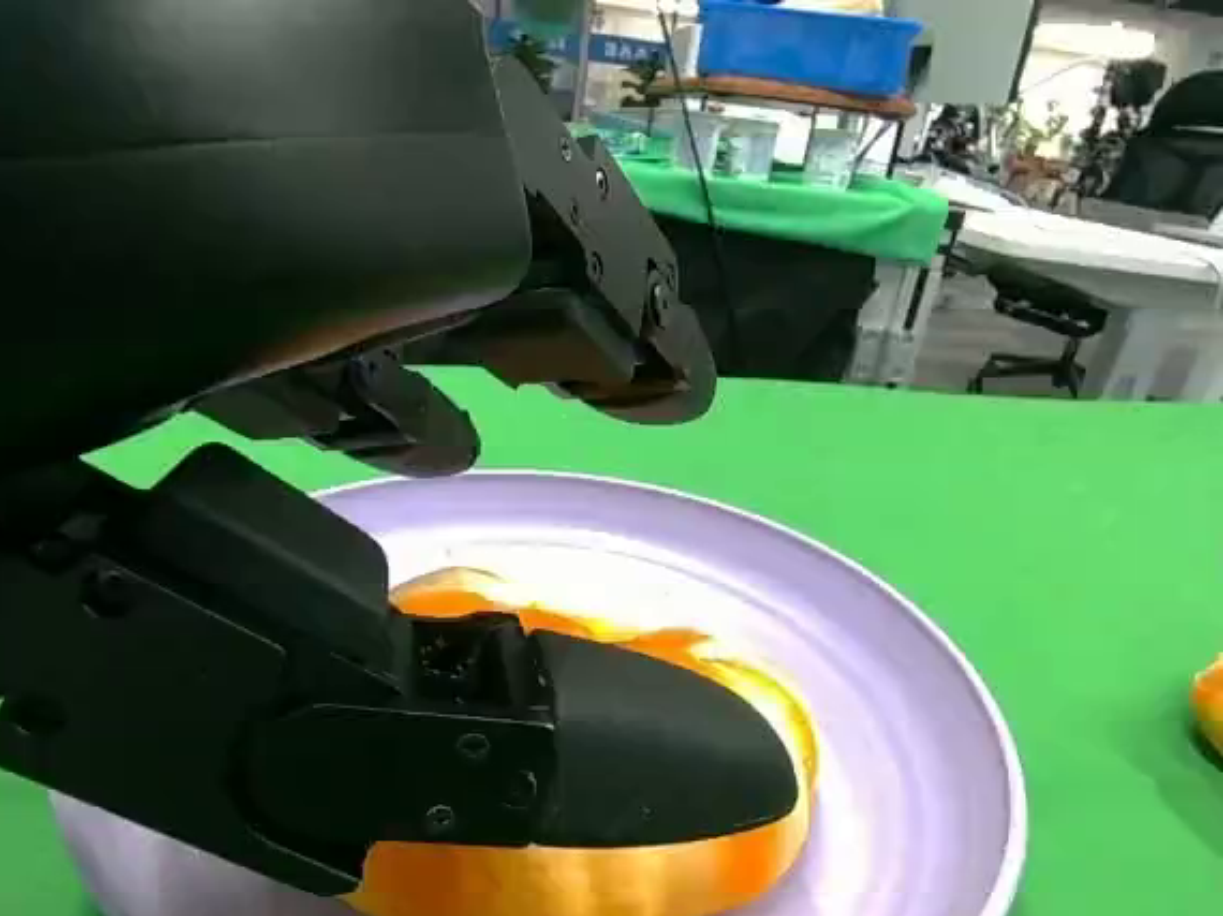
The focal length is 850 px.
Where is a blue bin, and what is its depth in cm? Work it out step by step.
Pixel: (805, 41)
Edges: (700, 35), (909, 60)
Span in pixels = √((909 − 700)² + (60 − 35)²) = 210 px
Real span ≈ 23.2 cm
Distance from the camera = focal length × real span / span in pixels = 850 × 23.2 / 210 = 93.9 cm
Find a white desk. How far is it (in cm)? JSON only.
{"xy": [1103, 258], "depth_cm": 95.7}
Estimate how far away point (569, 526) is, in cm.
26.5
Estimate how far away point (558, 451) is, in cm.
37.0
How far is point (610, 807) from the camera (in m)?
0.10
